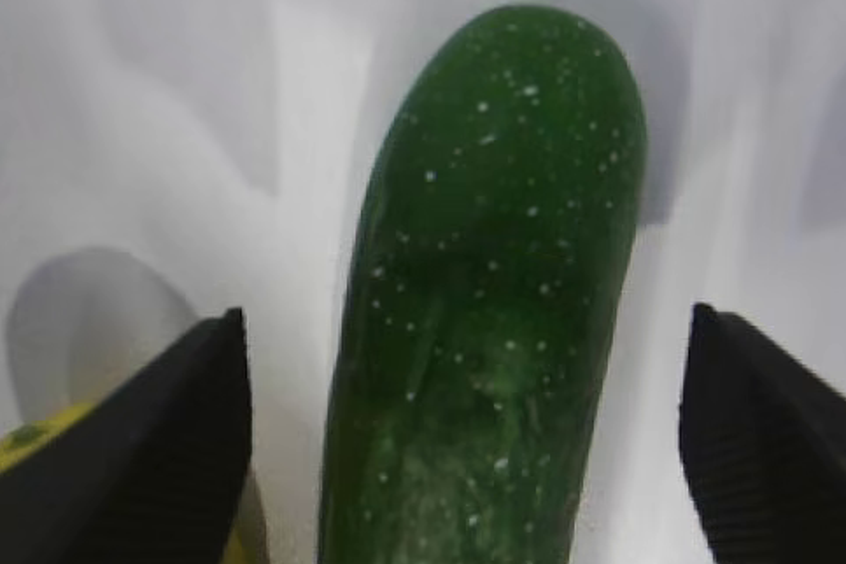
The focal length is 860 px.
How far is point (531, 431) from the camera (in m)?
0.119
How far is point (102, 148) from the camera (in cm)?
16.2
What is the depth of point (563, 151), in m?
0.117
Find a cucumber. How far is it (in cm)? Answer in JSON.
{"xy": [498, 216], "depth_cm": 11.5}
